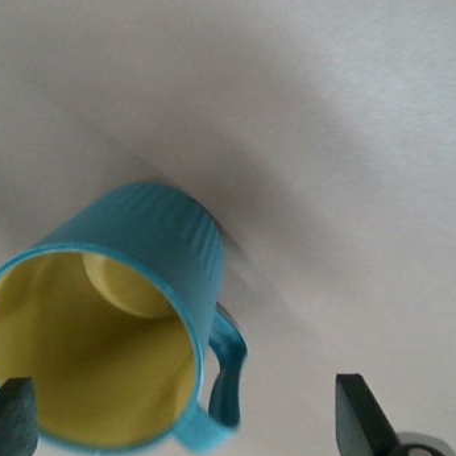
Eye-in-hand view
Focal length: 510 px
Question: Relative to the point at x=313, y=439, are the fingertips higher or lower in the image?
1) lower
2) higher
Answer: 2) higher

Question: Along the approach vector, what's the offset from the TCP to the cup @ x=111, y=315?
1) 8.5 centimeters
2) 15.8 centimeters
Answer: 1) 8.5 centimeters

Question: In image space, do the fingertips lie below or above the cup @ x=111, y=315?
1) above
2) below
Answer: 2) below

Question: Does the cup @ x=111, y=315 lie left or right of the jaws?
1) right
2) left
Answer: 2) left

